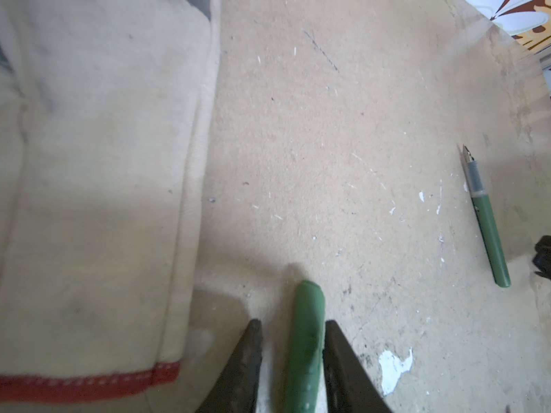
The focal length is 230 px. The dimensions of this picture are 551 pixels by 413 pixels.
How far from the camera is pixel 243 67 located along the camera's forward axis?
116 millimetres

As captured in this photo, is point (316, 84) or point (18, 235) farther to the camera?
point (316, 84)

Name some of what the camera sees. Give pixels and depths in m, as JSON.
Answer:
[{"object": "dark green cap", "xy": [308, 304], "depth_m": 0.102}, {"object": "work glove", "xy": [88, 178], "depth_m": 0.072}]

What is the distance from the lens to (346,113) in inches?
5.67

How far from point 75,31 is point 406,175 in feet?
0.597

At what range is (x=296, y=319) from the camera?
0.102m

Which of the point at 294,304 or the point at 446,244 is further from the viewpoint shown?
the point at 446,244

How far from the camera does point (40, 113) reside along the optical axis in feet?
0.229

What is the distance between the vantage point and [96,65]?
2.97 inches

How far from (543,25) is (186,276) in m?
0.668

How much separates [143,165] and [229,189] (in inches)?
1.35

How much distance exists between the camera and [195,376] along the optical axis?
0.088 meters

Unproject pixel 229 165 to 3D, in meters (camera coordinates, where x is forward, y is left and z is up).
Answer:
(0.105, 0.020, 0.017)

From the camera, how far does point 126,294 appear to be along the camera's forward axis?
0.072m

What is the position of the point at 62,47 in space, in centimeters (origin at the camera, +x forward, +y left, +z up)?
(7.2, 6.2, 4.4)

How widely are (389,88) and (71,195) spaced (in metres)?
0.193

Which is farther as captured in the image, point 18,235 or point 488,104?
point 488,104

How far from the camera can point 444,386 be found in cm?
14.7
